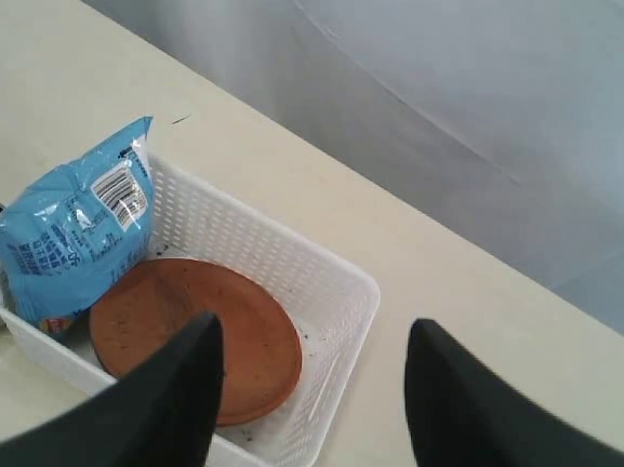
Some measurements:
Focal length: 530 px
### Tell me the distance between pixel <262, 201> and the basket at <348, 283>. Tell me briefly.
Best guess: 6.1 inches.

### For this image, determine the depth of the basket at <348, 283>. Tell me briefly.
Roughly 15.3 inches.

### Which of these two is further from the camera: pixel <193, 34>, pixel <262, 201>? Tell me briefly.
Pixel <193, 34> is deeper.

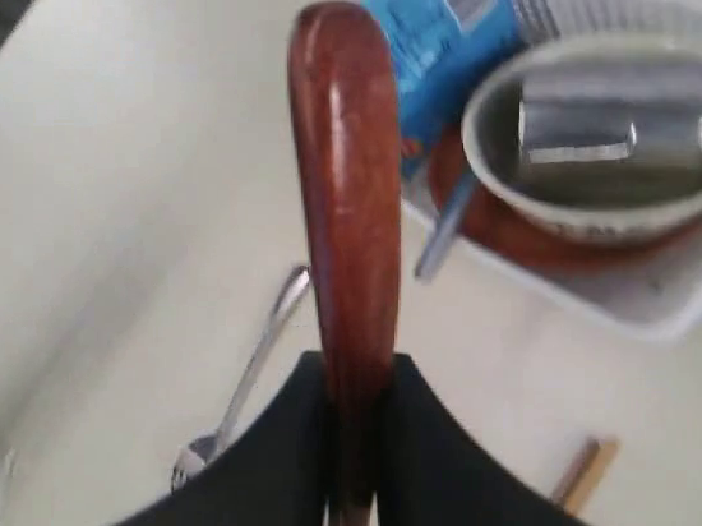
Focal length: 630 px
### Tell me the distance between the brown plate at <493, 221> and the red-brown wooden spoon at <342, 189>. Tell me briefly.
Best guess: 10.0 inches.

### For this image, determine the depth of pixel <107, 307>. Tell me briefly.
Roughly 21.3 inches.

### Which of these two is further from the camera: the red-brown wooden spoon at <342, 189>, the grey handle at <448, 232>? Tell me briefly.
The grey handle is deeper.

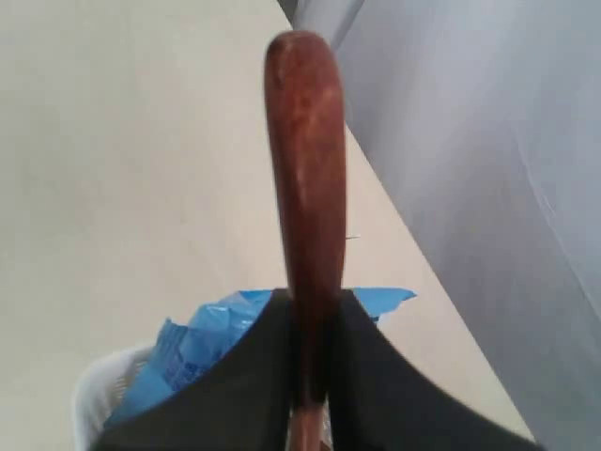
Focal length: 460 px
### Tell me the distance between pixel <255, 278> and the spoon at <306, 159>. Tell me briefly.
Best guess: 10.7 inches.

### For this image, determine the depth of the spoon at <306, 159>. Tell me briefly.
Roughly 3.5 inches.

### Which of these two is further from the camera: pixel <580, 121>, pixel <230, 209>? Tell me briefly.
Pixel <580, 121> is deeper.

